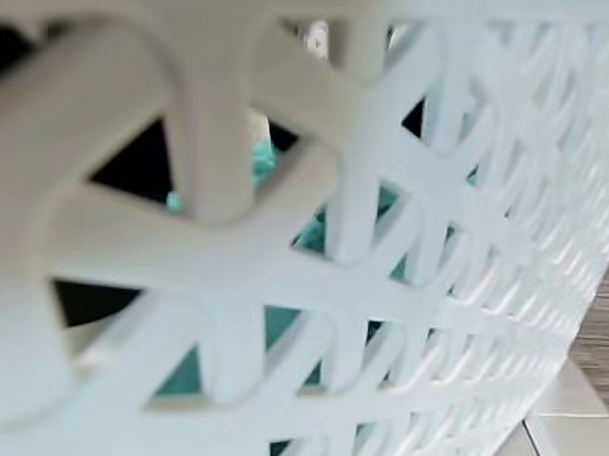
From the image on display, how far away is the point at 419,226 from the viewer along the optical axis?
8.8cm

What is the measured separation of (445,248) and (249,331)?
0.158 ft

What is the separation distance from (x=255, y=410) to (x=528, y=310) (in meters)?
0.113

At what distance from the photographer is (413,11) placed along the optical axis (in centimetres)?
7.1

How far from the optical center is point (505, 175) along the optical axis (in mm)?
105

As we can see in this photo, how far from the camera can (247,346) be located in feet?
0.222

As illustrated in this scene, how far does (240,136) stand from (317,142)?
0.042 feet

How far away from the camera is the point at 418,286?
9.3cm

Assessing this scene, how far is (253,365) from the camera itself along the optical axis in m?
0.070

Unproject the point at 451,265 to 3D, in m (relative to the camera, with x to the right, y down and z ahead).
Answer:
(0.031, 0.008, 0.100)

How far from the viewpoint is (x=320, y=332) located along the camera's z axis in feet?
0.257

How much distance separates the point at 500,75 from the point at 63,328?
0.273ft

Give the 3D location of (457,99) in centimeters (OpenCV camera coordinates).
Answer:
(2.6, -2.2, 8.4)

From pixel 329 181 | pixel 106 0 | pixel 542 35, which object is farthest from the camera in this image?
pixel 542 35

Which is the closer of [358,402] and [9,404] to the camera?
[9,404]

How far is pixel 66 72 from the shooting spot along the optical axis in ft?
0.152

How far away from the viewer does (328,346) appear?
8.1cm

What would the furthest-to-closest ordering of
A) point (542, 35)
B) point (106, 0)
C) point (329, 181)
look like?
point (542, 35) → point (329, 181) → point (106, 0)

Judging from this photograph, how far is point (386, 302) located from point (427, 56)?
0.139 ft

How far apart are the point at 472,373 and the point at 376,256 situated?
0.247ft

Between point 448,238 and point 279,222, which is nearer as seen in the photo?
point 279,222

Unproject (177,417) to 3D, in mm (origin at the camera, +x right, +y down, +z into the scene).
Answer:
(-18, 27, 64)

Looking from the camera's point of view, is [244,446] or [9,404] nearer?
[9,404]
